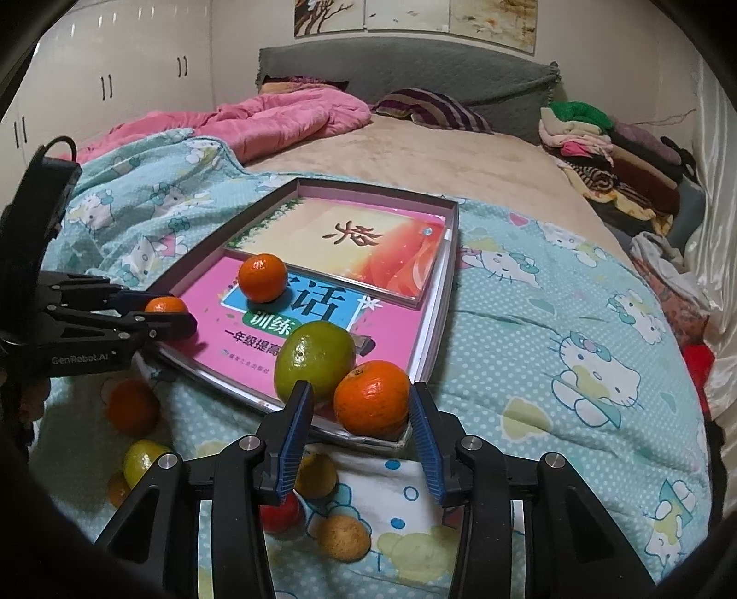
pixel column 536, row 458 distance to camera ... 0.13m
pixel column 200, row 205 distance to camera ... 0.37m
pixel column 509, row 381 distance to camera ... 0.17m
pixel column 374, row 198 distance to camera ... 0.35m
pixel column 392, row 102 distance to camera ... 1.21m
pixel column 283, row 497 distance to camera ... 0.06m
